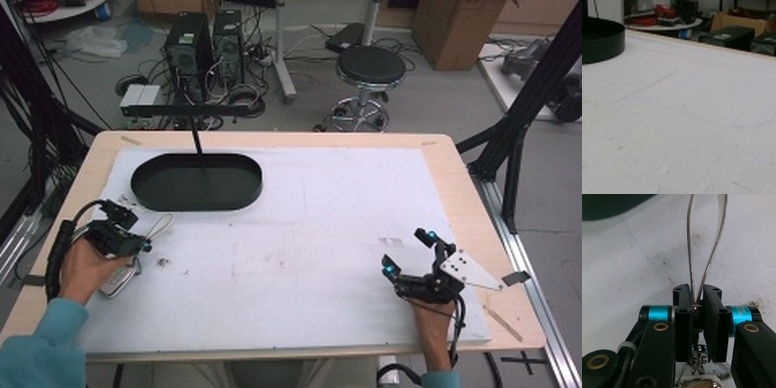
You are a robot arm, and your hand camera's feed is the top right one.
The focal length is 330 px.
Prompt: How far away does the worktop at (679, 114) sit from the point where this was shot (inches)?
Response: 11.4in

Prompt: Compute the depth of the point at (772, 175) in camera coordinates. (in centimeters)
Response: 21.8cm

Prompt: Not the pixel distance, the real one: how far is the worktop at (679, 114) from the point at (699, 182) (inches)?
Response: 3.6in

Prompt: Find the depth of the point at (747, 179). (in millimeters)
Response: 213mm

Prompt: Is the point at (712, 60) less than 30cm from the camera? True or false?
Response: false

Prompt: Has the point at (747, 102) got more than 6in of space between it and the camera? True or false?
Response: true

